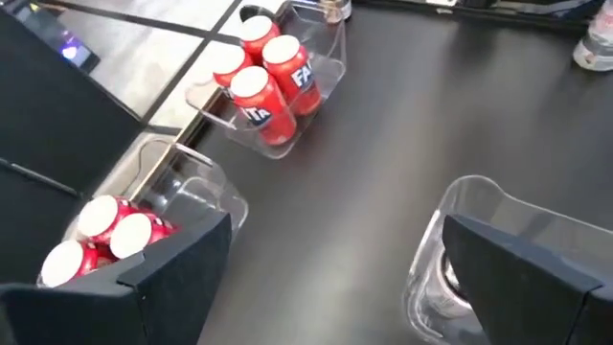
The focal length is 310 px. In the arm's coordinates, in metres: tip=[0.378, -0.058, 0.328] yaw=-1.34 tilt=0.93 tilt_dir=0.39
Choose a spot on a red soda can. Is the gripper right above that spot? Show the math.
Red soda can: at (261, 30)
Going straight down, the gripper lands at: (372, 329)
Offset right in the image ≈ -0.122 m
Offset up in the image ≈ 0.403 m
Image right, in the arm's axes = (cos(yaw), sin(yaw)) = (cos(-1.34), sin(-1.34)) = (0.229, -0.973)
Image up, in the arm's axes = (-sin(yaw), cos(yaw)) = (0.973, 0.229)
Move = offset right × image right + offset up × image up = -0.122 × (0.229, -0.973) + 0.403 × (0.973, 0.229) = (0.364, 0.211) m
Goal = tip + move = (0.378, -0.058) + (0.364, 0.211) = (0.742, 0.153) m
Distance to move = √(0.364² + 0.211²) = 0.421 m
Lined up (within 0.02 m)? 0.421 ≥ 0.02, so no
